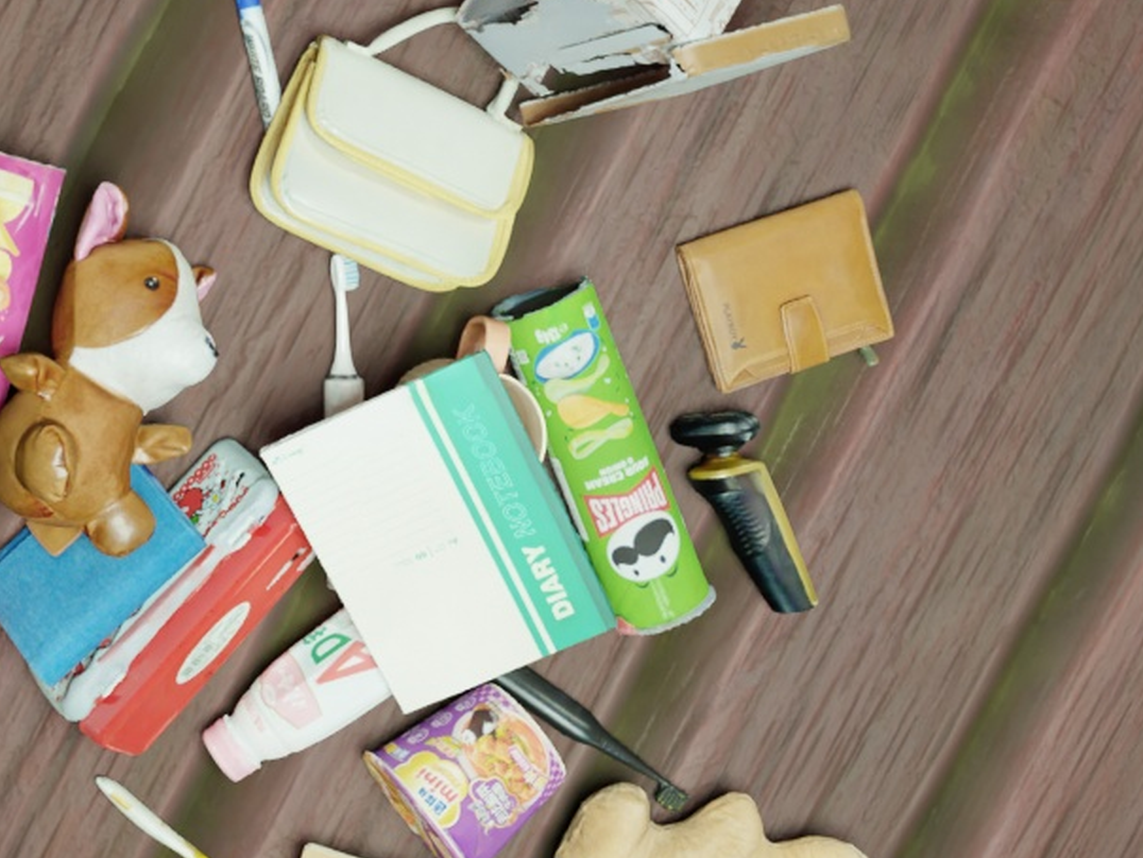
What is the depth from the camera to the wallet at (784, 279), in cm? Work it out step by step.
Opposite edges: (694, 322), (878, 261)
Real size across the view: about 13.1 cm
Size in the image = sqrt((878 - 694)^2 + (322 - 261)^2) = 194 px
Focal length: about 1730 px
Depth = focal length * real size / size in the image = 1730 * 13.1 / 194 = 116.8 cm
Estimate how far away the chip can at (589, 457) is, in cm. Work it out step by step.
Opposite edges: (539, 289), (673, 629)
Real size across the view: about 24.2 cm
Size in the image = sqrt((673 - 539)^2 + (629 - 289)^2) = 365 px
Depth = focal length * real size / size in the image = 1730 * 24.2 / 365 = 114.7 cm
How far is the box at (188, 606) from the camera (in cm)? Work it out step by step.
Opposite edges: (274, 481), (67, 719)
Real size across the view: about 20.3 cm
Size in the image = sqrt((274 - 67)^2 + (719 - 481)^2) = 315 px
Depth = focal length * real size / size in the image = 1730 * 20.3 / 315 = 111.5 cm
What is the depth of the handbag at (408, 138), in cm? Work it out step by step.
Opposite edges: (254, 159), (534, 159)
Real size across the view: about 17.6 cm
Size in the image = 534 - 254 = 280 px
Depth = focal length * real size / size in the image = 1730 * 17.6 / 280 = 108.7 cm
